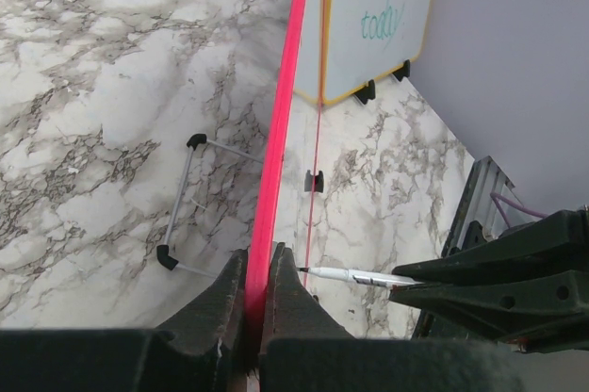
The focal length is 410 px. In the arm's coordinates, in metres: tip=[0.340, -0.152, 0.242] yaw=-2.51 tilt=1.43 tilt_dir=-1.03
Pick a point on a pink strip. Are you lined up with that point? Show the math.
Pink strip: at (274, 152)
Spot straight below the gripper: (116, 356)
Offset right in the picture ~ -0.011 m (measured parallel to the ground, though from here the point appears right of the landing spot)
Offset up in the picture ~ 0.024 m
Picture right, in the arm's axes = (cos(yaw), sin(yaw)) = (cos(-2.51), sin(-2.51)) = (-0.807, -0.590)
Picture up, in the arm's axes = (-sin(yaw), cos(yaw)) = (0.590, -0.807)
Move = offset right * picture right + offset up * picture up = -0.011 * (-0.807, -0.590) + 0.024 * (0.590, -0.807) = (0.023, -0.013) m
Goal = tip + move = (0.340, -0.152) + (0.023, -0.013) = (0.363, -0.165) m
Length of the move = sqrt(0.023**2 + (-0.013)**2) = 0.026 m
Lined up (within 0.02 m)? 0.026 >= 0.02, so no
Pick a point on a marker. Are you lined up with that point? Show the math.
Marker: at (363, 277)
Spot straight below the gripper: (116, 356)
Offset right in the picture ~ 0.135 m
Offset up in the picture ~ 0.045 m
Picture right, in the arm's axes = (cos(yaw), sin(yaw)) = (cos(-2.51), sin(-2.51)) = (-0.807, -0.590)
Picture up, in the arm's axes = (-sin(yaw), cos(yaw)) = (0.590, -0.807)
Move = offset right * picture right + offset up * picture up = 0.135 * (-0.807, -0.590) + 0.045 * (0.590, -0.807) = (-0.082, -0.116) m
Goal = tip + move = (0.340, -0.152) + (-0.082, -0.116) = (0.258, -0.268) m
Length of the move = sqrt((-0.082)**2 + (-0.116)**2) = 0.142 m
Lined up (within 0.02 m)? 0.142 >= 0.02, so no
